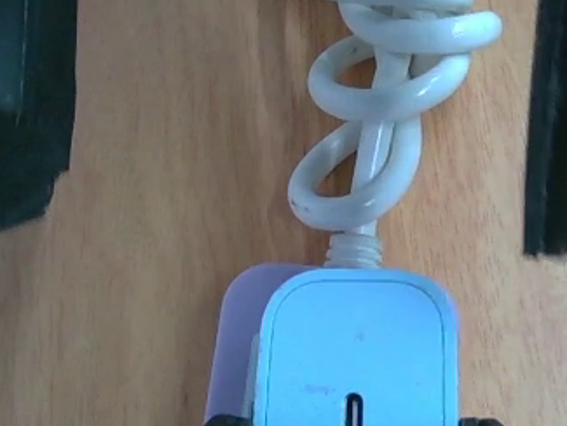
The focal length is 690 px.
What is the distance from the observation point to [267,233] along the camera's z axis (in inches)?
7.03

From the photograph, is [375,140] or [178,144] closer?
[375,140]

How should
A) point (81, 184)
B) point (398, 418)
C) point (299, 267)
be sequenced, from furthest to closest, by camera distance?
point (81, 184) > point (299, 267) > point (398, 418)

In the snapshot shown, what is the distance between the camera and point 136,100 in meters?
0.20

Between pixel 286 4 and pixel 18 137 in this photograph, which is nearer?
pixel 18 137

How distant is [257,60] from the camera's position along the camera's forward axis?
19.6 centimetres

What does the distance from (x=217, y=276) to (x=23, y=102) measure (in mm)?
81

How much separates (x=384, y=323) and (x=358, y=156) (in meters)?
0.08

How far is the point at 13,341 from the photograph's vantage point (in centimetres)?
18.0

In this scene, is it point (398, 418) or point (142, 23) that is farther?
point (142, 23)

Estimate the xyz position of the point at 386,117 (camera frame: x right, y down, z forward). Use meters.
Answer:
(0.025, -0.023, 0.161)

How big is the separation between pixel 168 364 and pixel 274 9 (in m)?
0.10

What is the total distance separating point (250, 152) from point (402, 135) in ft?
0.14

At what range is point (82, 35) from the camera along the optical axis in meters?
0.21

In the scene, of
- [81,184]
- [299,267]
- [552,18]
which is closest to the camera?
[552,18]

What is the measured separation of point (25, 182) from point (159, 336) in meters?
0.08

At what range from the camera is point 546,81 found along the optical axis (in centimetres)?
6.5

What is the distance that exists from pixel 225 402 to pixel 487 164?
0.298 ft

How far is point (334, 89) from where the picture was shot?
0.17 m

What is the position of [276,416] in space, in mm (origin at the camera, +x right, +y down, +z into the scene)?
(-1, 27, 92)

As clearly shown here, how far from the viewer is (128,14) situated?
0.21m

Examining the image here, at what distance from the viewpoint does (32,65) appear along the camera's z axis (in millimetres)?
107

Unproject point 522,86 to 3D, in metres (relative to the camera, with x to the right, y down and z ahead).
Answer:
(0.065, -0.035, 0.181)
